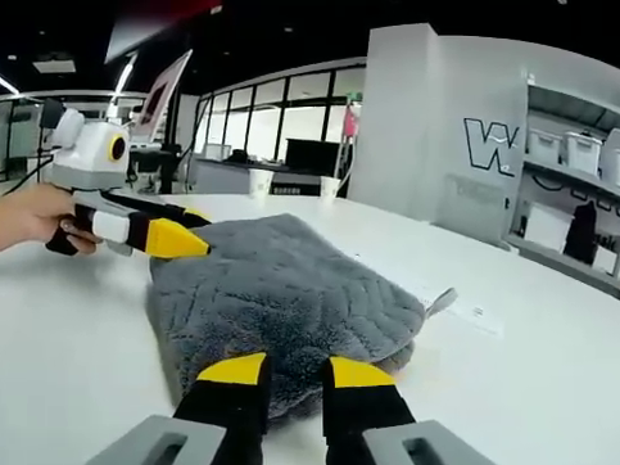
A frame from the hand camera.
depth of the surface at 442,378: 0.5 ft
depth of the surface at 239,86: 16.5 ft
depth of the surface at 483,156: 6.7 ft
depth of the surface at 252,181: 2.5 ft
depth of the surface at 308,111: 13.2 ft
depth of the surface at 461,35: 6.3 ft
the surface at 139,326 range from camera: 0.5 ft
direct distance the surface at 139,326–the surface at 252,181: 2.1 ft
